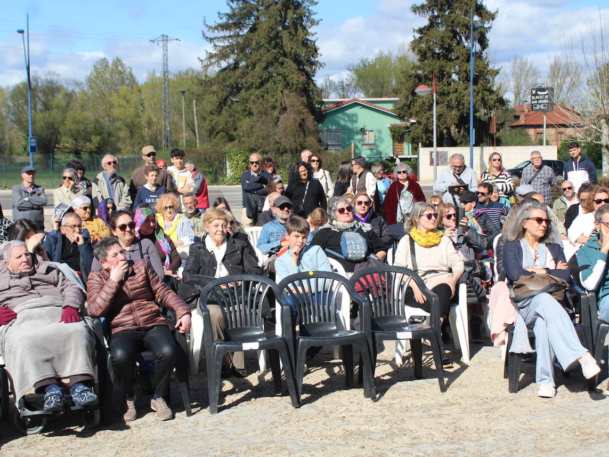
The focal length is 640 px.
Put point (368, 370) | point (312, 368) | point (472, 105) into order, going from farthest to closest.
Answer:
point (472, 105) > point (312, 368) > point (368, 370)

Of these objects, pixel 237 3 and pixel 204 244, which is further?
pixel 237 3

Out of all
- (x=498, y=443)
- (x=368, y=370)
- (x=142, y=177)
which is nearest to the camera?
(x=498, y=443)

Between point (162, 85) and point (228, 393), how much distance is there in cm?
6039

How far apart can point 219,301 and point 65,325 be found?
3.90ft

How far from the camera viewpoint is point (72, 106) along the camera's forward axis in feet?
174

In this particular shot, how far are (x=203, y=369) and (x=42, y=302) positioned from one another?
1640 millimetres

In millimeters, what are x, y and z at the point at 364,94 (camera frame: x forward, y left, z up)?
(67767, -6318, 14232)

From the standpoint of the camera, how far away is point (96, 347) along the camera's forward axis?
438 cm

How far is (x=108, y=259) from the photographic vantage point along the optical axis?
184 inches

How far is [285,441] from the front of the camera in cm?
400

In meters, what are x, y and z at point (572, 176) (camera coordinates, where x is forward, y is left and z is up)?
(9.81, -4.08, 0.79)

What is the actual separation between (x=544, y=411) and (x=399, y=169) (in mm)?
5053

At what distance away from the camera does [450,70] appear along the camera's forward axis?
1485 inches

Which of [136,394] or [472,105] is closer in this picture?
[136,394]

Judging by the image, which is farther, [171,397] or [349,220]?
[349,220]

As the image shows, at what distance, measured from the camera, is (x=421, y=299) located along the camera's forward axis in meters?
5.42

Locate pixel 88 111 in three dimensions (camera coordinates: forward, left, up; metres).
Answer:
(59.57, 20.29, 11.02)

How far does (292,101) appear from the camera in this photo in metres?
37.2

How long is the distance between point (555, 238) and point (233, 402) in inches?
117

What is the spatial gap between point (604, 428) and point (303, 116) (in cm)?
3409

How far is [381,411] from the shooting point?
4.52 m

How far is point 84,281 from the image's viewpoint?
231 inches
